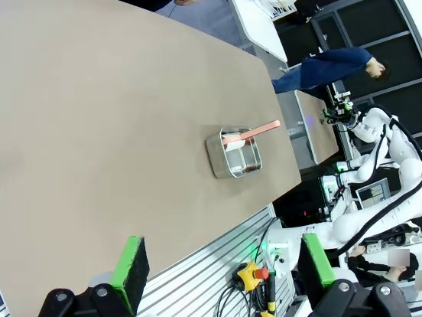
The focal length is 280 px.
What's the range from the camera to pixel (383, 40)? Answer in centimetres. 366 cm.
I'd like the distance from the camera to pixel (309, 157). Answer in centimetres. 206 cm.
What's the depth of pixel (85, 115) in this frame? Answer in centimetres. 43 cm.
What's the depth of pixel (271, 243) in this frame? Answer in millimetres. 1083 mm.
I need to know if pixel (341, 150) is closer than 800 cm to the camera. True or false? True.
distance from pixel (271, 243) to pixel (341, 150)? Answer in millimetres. 3457 mm.
